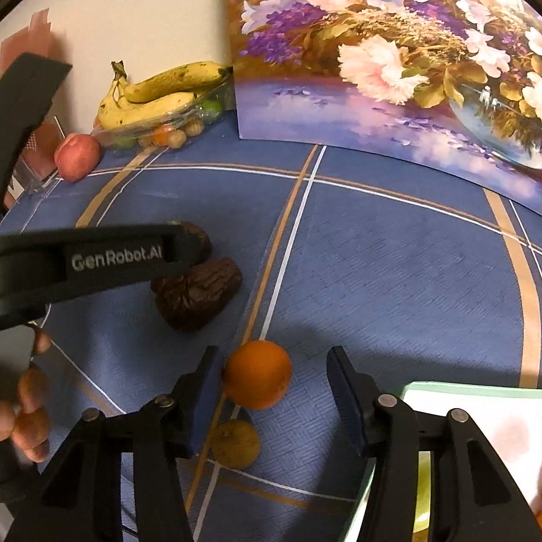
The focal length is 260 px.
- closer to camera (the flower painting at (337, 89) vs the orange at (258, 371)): orange
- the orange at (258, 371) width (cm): 3.1
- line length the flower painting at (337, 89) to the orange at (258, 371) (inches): 10.0
